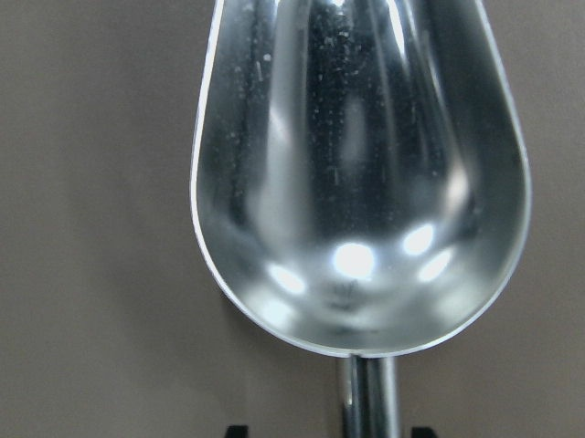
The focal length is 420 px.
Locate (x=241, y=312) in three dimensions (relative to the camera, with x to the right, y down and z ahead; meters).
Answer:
(-0.021, 0.038, 0.168)

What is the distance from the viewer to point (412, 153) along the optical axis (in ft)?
0.520

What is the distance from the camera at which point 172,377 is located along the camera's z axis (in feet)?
0.556

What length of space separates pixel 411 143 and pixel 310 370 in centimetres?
9.7

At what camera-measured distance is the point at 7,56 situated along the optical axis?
16.0cm

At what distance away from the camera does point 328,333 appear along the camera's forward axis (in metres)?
0.133

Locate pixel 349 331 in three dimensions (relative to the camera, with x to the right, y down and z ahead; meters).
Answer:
(0.018, 0.037, 0.136)

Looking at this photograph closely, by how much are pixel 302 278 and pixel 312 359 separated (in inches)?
1.52

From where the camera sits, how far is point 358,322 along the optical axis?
0.460 ft

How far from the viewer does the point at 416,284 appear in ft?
0.488

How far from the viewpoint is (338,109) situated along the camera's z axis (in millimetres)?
158

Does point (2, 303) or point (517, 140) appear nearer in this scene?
point (517, 140)

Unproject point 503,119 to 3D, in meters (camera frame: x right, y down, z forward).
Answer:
(0.075, -0.035, 0.150)

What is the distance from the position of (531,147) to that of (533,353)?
0.082 m

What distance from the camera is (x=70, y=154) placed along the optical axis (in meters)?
0.163

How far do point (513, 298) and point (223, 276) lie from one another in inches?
4.61

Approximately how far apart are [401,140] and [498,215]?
4.3cm

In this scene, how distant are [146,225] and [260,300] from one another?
6.2cm

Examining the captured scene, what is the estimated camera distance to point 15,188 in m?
0.164

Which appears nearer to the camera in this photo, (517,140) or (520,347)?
(517,140)
